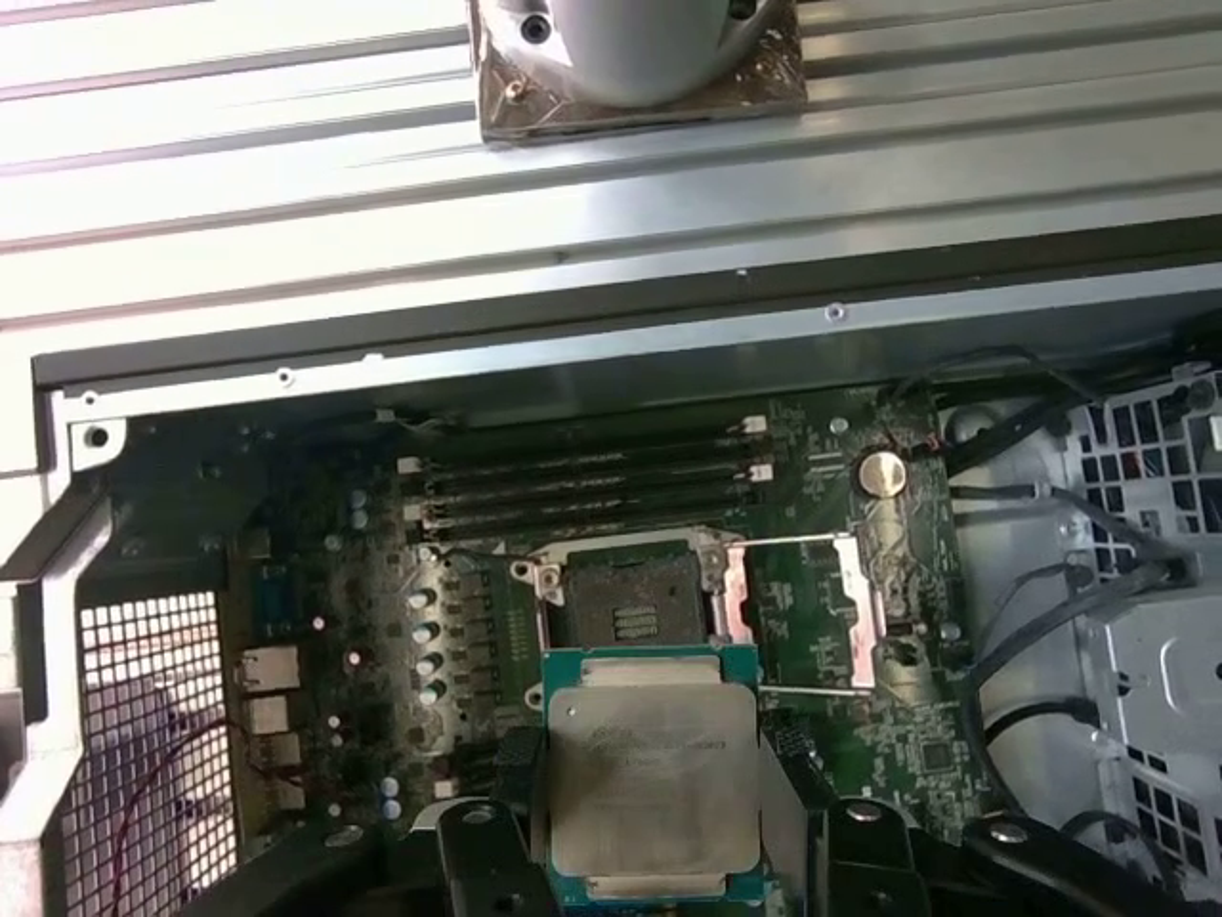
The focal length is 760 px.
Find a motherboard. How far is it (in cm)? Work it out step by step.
Position in the image: (443, 554)
Edges: (288, 643), (965, 610)
Size in pixels = √((965 − 288)² + (643 − 610)²) = 678 px
Real size ≈ 28.6 cm
Depth = focal length × real size / size in pixels = 760 × 28.6 / 678 = 32.1 cm
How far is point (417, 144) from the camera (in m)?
0.372
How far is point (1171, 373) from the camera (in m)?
0.286
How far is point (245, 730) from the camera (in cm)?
30.2
